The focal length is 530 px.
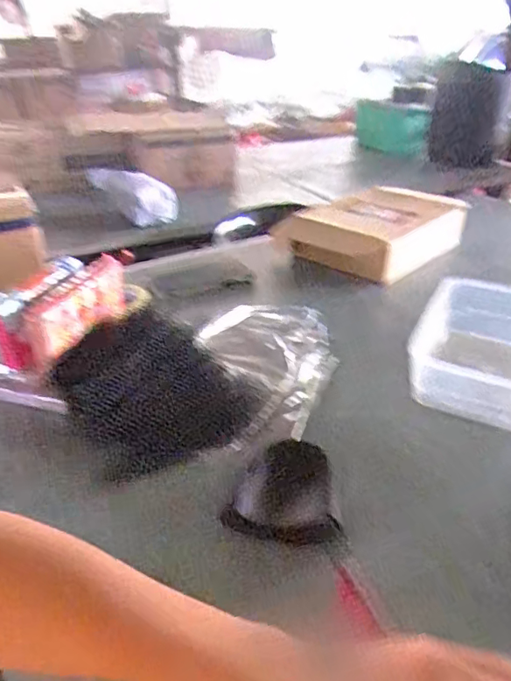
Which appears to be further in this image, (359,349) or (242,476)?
(359,349)

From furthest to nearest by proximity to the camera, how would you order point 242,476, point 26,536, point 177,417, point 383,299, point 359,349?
point 383,299, point 359,349, point 177,417, point 242,476, point 26,536

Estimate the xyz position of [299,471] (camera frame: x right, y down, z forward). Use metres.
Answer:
(0.041, 0.120, 0.484)

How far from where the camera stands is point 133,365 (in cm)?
60.4

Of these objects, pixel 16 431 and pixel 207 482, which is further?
pixel 16 431

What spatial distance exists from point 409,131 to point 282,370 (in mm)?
2323

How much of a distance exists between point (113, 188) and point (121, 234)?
0.460ft

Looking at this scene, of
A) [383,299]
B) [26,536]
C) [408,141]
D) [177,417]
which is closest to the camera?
[26,536]

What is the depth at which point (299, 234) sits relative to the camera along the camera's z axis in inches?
39.65

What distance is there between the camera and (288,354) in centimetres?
68.2

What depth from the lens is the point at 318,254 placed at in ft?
2.91

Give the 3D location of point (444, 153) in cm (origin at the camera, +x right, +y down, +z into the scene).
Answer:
(95.8, -94.9, 267.6)

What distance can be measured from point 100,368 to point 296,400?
23.0 centimetres

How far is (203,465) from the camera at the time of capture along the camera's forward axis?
0.52 metres

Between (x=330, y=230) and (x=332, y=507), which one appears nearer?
(x=332, y=507)

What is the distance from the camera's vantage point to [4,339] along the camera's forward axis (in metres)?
0.60

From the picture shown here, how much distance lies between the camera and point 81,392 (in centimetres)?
59.7

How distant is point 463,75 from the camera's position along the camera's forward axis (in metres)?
2.34

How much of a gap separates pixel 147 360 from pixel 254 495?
0.22m

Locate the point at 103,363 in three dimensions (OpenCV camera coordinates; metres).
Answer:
(-0.176, 0.027, 0.609)

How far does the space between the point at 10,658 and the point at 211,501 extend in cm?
23.7

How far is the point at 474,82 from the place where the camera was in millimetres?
2398

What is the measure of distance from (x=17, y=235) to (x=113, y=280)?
67.7cm
